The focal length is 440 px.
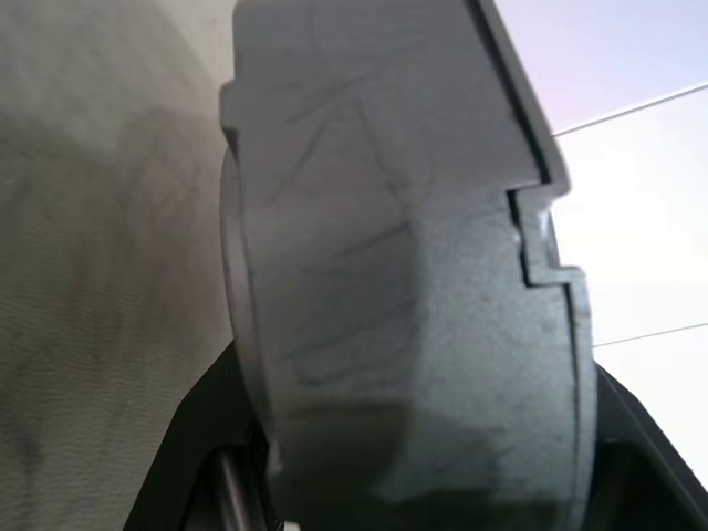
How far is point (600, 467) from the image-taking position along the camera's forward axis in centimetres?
6.3

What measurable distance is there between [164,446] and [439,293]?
4.8cm

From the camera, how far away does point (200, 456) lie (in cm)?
6.4

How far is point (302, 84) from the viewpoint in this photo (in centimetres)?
6.1

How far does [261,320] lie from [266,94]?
3.2cm

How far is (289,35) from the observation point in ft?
0.206

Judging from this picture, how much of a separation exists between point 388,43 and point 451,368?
4.6 cm

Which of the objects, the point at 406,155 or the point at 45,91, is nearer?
the point at 406,155

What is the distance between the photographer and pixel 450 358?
0.056 meters

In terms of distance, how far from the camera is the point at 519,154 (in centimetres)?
5.7

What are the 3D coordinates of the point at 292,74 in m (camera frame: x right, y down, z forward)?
(-0.009, -0.028, 0.061)

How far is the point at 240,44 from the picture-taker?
0.211 ft

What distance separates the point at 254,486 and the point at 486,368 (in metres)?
0.041

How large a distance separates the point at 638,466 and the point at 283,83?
0.074m

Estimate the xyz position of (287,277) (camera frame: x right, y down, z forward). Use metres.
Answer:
(-0.009, 0.001, 0.057)

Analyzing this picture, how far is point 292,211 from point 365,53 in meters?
0.025

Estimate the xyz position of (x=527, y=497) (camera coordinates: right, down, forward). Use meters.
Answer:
(0.024, 0.031, 0.059)

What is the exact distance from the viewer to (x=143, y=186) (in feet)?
0.396

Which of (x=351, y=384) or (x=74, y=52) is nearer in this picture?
(x=351, y=384)

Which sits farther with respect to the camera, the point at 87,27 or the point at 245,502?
the point at 87,27

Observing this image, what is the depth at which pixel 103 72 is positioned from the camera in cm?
11.6
